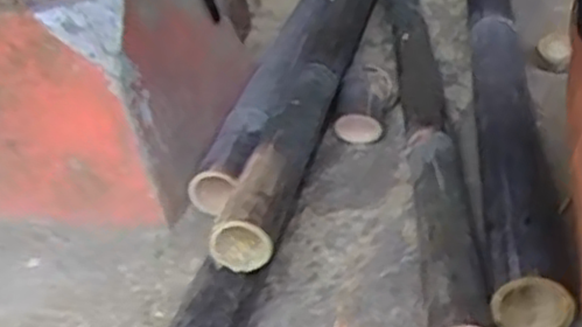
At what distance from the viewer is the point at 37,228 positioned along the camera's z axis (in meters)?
0.893

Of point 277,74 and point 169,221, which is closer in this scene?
point 169,221

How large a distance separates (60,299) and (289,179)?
261 millimetres

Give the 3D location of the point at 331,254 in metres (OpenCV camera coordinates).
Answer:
(0.043, 0.094, 0.828)

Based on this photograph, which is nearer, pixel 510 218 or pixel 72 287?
pixel 510 218

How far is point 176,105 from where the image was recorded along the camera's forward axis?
88.4 centimetres

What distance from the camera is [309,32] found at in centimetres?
112.7

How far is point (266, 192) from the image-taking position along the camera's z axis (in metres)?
0.717

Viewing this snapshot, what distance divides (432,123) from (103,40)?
0.358 meters

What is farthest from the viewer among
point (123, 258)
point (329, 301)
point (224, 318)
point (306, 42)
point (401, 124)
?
point (306, 42)

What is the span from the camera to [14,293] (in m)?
0.820

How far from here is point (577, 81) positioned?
1.485 feet

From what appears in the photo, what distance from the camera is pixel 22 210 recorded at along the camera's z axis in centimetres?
91.5

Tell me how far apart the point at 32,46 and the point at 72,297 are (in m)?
0.255

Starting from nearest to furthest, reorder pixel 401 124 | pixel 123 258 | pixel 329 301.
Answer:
pixel 329 301
pixel 123 258
pixel 401 124

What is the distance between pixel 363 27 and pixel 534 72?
0.961 ft

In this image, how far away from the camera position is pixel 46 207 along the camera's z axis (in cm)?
91.2

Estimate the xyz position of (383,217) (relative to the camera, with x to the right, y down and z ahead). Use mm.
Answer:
(98, 58, 839)

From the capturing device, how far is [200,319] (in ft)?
2.181

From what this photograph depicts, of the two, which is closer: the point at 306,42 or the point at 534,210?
the point at 534,210

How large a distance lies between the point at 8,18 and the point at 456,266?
49.7 centimetres

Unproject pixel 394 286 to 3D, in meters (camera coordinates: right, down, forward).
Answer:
(0.100, 0.118, 0.760)

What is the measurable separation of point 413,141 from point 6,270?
17.55 inches
